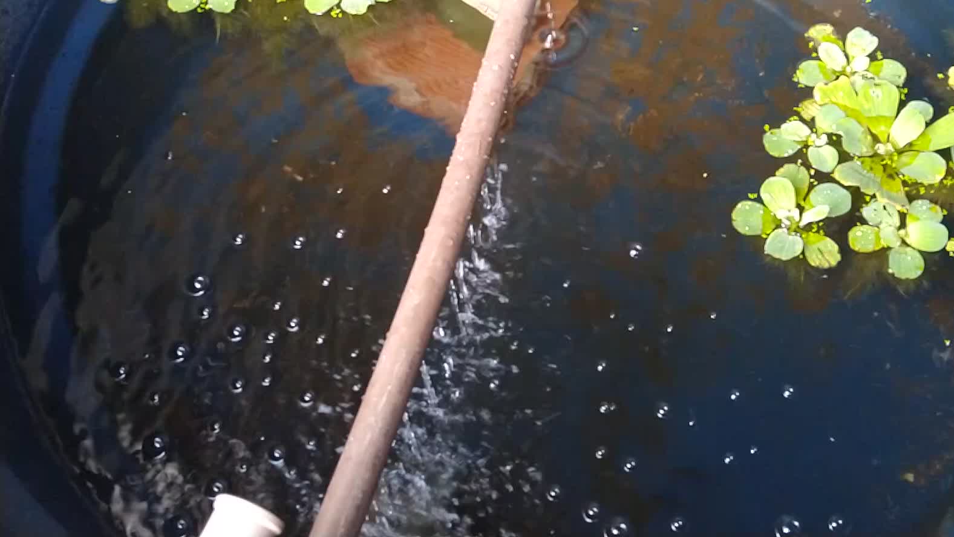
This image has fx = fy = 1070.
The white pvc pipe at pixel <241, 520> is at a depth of 469 mm.
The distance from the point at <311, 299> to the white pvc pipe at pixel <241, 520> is 234 mm.
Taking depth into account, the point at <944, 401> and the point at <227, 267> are 466 mm apart.
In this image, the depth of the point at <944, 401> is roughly 667 mm.
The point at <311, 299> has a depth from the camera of 688 mm.
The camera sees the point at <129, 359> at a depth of 658 mm.
